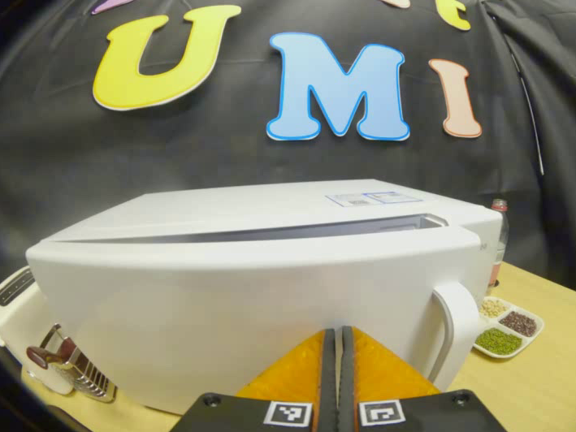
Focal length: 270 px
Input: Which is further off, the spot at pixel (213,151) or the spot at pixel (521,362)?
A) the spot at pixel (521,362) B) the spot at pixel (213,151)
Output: B) the spot at pixel (213,151)
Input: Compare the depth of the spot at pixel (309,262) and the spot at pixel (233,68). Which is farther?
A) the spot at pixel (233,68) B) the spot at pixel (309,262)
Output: A) the spot at pixel (233,68)
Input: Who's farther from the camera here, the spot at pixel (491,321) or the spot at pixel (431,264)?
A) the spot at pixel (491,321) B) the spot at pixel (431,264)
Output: A) the spot at pixel (491,321)
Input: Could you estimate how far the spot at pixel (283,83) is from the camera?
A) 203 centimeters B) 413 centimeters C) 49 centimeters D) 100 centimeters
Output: C) 49 centimeters
